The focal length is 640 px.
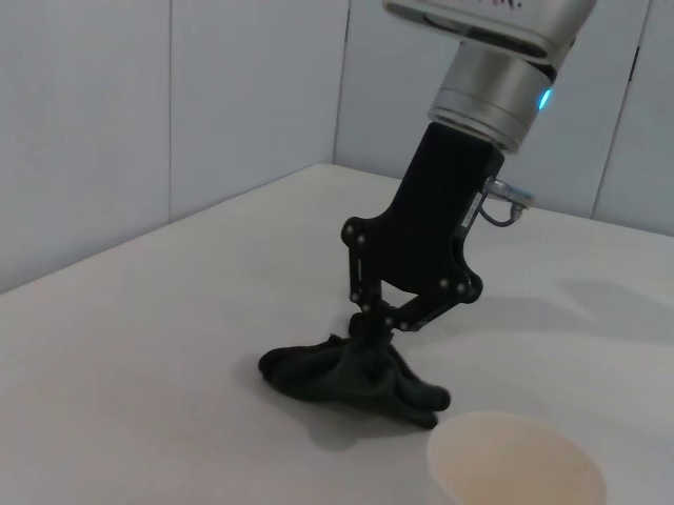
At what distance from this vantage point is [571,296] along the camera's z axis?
0.629 meters

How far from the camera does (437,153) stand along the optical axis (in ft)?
1.142

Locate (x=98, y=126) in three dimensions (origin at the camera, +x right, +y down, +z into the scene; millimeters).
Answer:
(-203, -113, 567)

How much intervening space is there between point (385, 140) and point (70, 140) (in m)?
0.538

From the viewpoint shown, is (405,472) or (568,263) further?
(568,263)

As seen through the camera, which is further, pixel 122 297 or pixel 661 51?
pixel 661 51

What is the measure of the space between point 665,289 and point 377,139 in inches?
18.49

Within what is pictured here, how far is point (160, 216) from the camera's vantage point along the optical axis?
677mm

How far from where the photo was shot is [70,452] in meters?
0.358

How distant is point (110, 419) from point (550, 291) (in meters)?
0.429

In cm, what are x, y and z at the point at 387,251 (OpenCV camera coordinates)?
(3.2, -0.2, 36.4)

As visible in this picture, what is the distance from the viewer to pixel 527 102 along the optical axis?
343mm

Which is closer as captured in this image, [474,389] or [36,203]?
[474,389]

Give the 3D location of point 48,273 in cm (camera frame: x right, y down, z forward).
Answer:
(-24.4, 1.5, 56.2)

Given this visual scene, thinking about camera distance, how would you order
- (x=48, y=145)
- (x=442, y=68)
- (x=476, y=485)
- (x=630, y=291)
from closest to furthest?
(x=476, y=485) → (x=48, y=145) → (x=630, y=291) → (x=442, y=68)

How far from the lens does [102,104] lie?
0.565 m

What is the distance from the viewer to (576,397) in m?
0.464

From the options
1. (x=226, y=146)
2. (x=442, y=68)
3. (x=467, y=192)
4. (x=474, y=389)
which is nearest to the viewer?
(x=467, y=192)

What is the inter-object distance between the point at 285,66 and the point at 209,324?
43.8 cm

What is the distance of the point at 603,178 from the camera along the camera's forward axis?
2.821 feet

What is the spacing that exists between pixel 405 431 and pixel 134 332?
0.214 metres

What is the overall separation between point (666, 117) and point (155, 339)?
2.256 feet

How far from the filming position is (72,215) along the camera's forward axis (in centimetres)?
56.8
